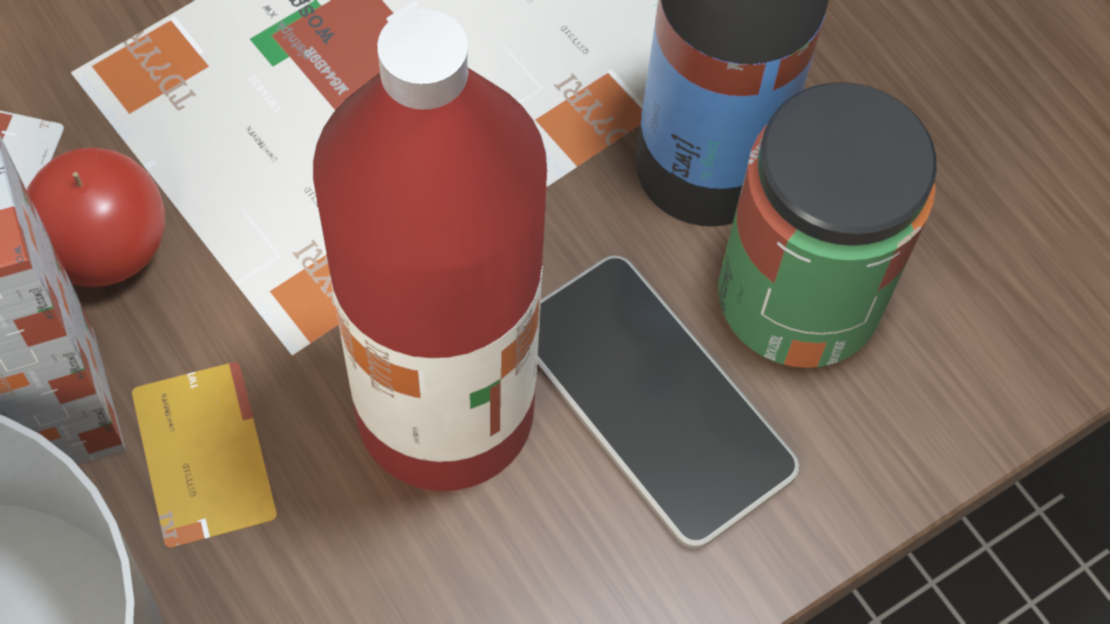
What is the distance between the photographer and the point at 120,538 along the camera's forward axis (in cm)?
71.3

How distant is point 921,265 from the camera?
2.986 feet

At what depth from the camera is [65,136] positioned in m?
0.928

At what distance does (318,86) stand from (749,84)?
0.864 ft

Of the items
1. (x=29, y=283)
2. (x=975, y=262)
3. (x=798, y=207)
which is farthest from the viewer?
(x=975, y=262)

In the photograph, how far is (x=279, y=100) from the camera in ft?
3.089

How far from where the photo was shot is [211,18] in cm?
96.3

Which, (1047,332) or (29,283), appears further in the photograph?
(1047,332)

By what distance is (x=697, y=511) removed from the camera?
83.9cm

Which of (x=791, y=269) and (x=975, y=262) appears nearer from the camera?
(x=791, y=269)

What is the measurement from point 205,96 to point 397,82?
15.08 inches

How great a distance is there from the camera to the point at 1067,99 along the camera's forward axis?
958 mm

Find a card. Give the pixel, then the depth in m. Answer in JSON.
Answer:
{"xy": [203, 455], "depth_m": 0.851}

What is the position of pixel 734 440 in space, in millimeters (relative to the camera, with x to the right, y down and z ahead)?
(88, 63, 855)

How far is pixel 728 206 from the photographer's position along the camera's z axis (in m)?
0.899

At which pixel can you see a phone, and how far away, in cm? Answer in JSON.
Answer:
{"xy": [659, 403], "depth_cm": 86.3}

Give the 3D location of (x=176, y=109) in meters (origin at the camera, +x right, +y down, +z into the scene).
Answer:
(-0.202, -0.108, 0.937)

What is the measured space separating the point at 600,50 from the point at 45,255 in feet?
1.132

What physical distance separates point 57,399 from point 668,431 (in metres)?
0.287
